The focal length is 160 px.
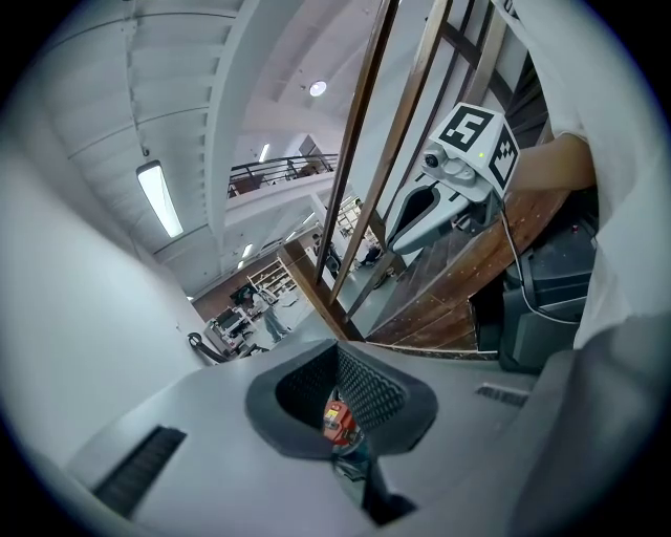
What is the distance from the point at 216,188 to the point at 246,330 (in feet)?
18.421

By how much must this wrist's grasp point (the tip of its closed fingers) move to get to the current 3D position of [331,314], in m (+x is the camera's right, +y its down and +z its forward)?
(-0.041, 0.371, 1.220)

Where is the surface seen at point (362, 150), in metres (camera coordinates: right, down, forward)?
(0.343, -1.485, 1.775)

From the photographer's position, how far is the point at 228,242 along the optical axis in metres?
3.938

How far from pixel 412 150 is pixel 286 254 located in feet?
5.746

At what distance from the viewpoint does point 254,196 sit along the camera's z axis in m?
2.905

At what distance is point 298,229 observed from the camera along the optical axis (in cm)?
592.6

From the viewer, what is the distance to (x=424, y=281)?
3.170 feet

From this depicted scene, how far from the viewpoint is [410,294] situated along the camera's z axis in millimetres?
1171

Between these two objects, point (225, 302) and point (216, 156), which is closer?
point (216, 156)

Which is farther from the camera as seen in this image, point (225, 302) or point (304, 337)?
point (225, 302)

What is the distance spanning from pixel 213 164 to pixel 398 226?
1.839m

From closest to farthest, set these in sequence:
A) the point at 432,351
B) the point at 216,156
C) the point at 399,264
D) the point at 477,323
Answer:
the point at 477,323 < the point at 432,351 < the point at 216,156 < the point at 399,264

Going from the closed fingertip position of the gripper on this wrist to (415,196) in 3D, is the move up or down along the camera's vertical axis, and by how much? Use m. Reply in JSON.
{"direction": "up", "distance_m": 0.145}

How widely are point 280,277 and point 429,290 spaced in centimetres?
598.9

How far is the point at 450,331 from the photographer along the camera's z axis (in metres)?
0.819

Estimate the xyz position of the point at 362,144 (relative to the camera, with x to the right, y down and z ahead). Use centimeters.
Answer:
(33.9, -154.7, 172.2)

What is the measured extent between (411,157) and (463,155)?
189.2 cm

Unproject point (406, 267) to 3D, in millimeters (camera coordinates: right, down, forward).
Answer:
(1105, 46, 2357)

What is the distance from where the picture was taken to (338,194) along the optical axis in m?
0.730

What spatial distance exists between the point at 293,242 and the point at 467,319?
1.296m

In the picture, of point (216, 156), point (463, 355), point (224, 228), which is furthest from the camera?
point (224, 228)

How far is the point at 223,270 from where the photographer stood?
218.14 inches

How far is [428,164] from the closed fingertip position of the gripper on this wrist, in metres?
0.228

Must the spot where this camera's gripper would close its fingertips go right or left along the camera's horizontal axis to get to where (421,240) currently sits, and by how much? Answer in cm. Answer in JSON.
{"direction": "right", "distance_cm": 9.4}

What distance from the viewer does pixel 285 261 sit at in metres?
1.277

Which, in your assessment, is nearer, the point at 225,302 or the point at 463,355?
the point at 463,355
